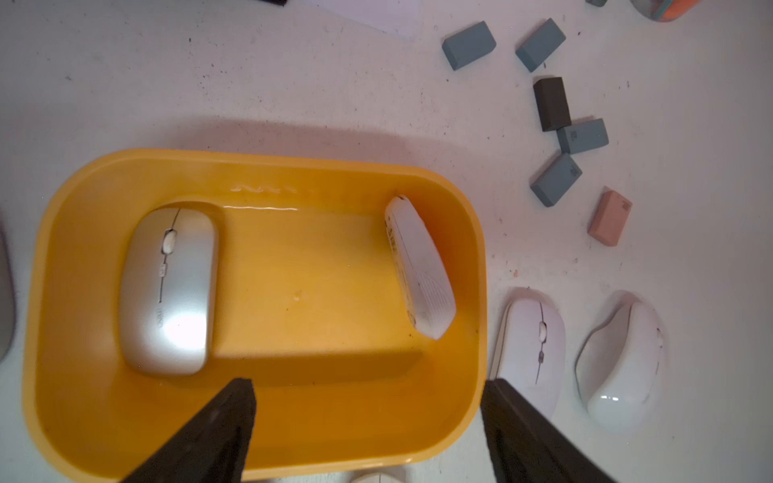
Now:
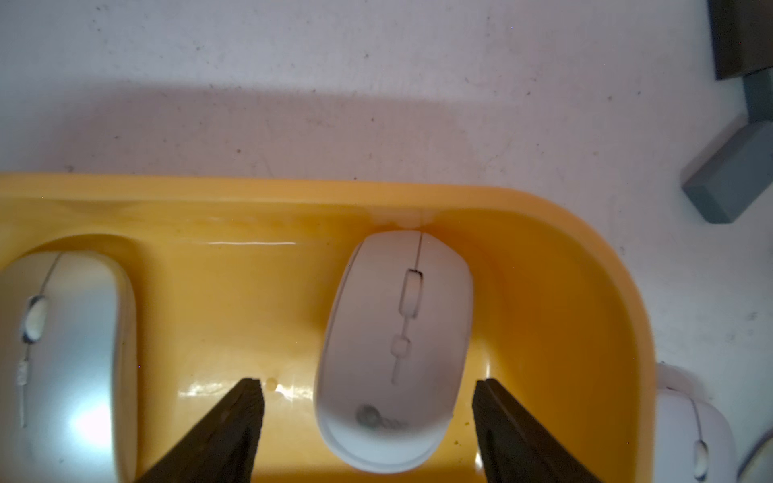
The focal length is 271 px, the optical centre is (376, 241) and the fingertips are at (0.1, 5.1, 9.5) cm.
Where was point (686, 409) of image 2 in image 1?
[536, 305]
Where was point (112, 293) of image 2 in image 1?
[211, 233]
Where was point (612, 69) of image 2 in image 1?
[489, 123]
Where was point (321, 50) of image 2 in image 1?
[330, 105]
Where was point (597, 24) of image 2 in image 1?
[479, 100]
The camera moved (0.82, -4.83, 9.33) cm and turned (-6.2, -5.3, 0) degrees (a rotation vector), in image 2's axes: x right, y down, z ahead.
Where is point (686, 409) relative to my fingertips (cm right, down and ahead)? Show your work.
Same point in image 1: (536, 305)
Lens distortion: small
With the camera's turn undone = (536, 305) rotated by (6.2, 5.3, 0) degrees = (568, 278)
Parallax in y = 278 - 409 = -131 px
Pixels from centre = 278 - 241 = 37 px
Depth = (focal length × move down - pixels from centre × move ahead) / parallax = (271 × (-4.83) - 37 × 9.33) / (-131) = (-1308.93 - 345.21) / (-131) = -1654.14 / (-131) = 12.6 cm
Right of the camera ≈ 14.5 cm
Down from the camera ≈ 7.3 cm
Offset = (right, down, depth) - fingertips = (14.5, 7.3, 12.6) - (0.1, 5.1, 9.5) = (14.4, 2.2, 3.1) cm
Between the fingers? no
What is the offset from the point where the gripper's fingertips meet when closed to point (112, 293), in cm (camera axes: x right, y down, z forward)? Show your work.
Same point in image 1: (211, 233)
Lens distortion: small
With the camera's turn undone = (211, 233) rotated by (6.2, 5.3, 0) degrees = (242, 205)
Parallax in x = 242 - 112 = 130 px
Pixels from centre = 242 - 376 = -134 px
Depth = (focal length × move right - pixels from centre × move ahead) / parallax = (271 × 0.82 - (-134) × 9.33) / 130 = (222.22 - (-1250.22)) / 130 = 1472.44 / 130 = 11.3 cm
Right of the camera ≈ -11.0 cm
Down from the camera ≈ 2.0 cm
Offset = (right, down, depth) - fingertips = (-11.0, 2.0, 11.3) - (0.1, 5.1, 9.5) = (-11.1, -3.1, 1.8) cm
Between the fingers? no
